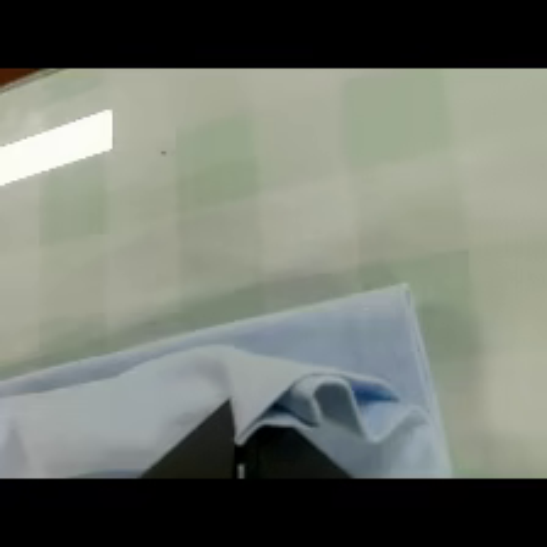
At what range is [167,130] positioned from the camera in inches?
10.66

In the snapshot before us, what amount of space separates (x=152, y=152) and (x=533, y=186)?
0.545 ft

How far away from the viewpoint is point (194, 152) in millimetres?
263

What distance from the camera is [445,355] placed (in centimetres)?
20.2

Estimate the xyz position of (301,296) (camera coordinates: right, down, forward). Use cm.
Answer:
(2.6, -0.3, 22.6)

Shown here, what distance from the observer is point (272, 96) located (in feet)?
0.824

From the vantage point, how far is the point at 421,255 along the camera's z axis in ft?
0.689

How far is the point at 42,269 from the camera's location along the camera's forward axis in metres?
0.285

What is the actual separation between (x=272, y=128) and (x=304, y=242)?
0.187 ft

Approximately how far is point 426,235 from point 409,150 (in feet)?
0.121

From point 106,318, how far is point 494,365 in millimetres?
166

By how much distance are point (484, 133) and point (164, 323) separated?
5.91 inches

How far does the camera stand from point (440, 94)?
0.220m

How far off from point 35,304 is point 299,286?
138 mm

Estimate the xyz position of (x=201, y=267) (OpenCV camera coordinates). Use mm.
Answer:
(-16, -16, 248)

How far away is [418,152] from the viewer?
0.220m

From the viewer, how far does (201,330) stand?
0.241 m

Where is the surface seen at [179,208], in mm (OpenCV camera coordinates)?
(-27, -44, 260)
